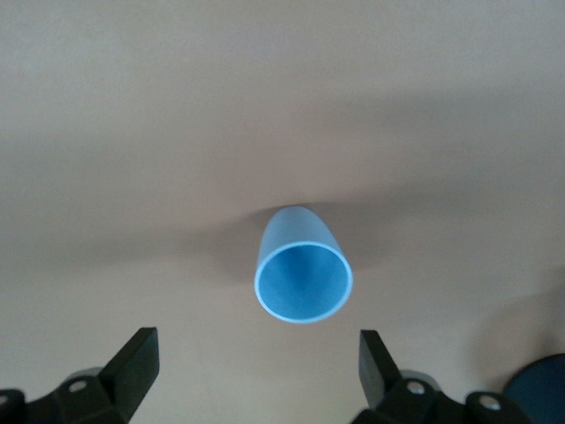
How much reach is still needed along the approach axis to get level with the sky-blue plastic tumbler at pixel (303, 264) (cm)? 19.6
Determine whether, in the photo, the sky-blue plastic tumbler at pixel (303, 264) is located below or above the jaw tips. above
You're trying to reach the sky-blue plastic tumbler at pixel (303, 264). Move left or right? right
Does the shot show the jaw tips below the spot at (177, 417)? no
